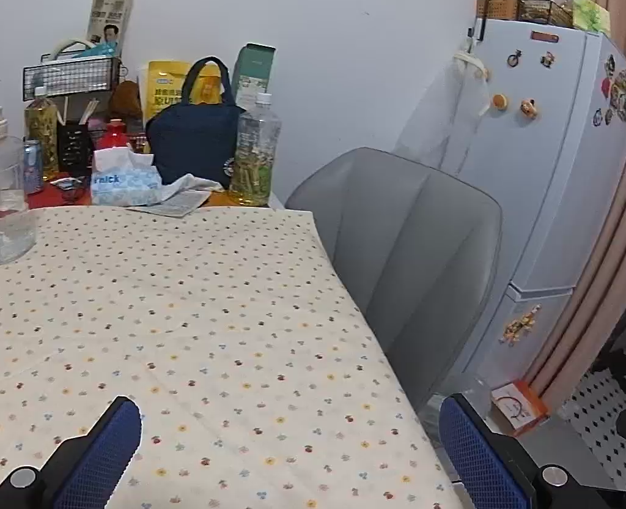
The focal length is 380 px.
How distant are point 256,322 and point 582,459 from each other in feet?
5.37

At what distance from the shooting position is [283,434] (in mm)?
299

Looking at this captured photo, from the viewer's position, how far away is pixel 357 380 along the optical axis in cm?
38.0

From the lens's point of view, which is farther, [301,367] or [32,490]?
[301,367]

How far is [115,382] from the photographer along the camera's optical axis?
30.3 centimetres

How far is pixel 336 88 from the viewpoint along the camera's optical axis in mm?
1130

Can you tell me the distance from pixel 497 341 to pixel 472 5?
3.996 ft

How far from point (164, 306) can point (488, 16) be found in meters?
1.39

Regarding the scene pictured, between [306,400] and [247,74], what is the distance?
35.87 inches

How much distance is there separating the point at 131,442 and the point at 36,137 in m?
0.88

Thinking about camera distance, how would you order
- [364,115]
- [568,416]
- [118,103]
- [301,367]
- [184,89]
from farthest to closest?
[568,416]
[364,115]
[118,103]
[184,89]
[301,367]

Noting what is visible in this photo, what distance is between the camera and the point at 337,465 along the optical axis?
28.0 cm

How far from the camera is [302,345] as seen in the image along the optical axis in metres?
0.41

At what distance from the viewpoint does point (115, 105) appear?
2.836 feet

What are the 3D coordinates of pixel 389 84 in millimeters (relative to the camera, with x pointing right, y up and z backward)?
(264, 582, -1178)

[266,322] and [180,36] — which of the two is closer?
[266,322]

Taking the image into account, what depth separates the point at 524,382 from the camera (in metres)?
1.39

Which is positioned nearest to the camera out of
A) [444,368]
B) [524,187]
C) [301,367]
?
[301,367]

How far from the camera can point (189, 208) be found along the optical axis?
684 millimetres

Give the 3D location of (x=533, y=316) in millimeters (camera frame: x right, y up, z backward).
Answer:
(792, -199, -1163)

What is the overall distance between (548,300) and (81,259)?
1.37 m

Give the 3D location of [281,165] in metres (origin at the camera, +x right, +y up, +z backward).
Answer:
(-0.099, 0.290, -1.197)
